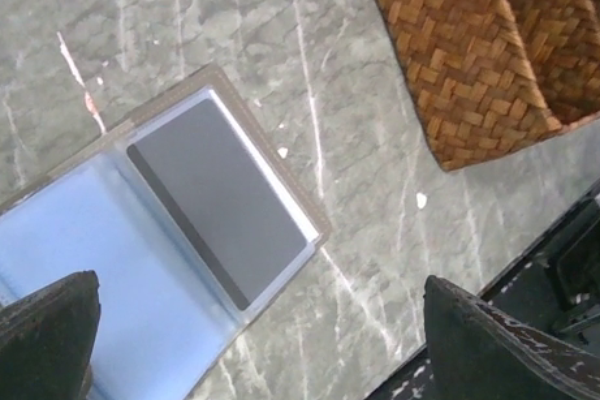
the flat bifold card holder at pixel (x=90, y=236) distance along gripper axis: 4.9 centimetres
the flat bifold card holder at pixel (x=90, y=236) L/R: left
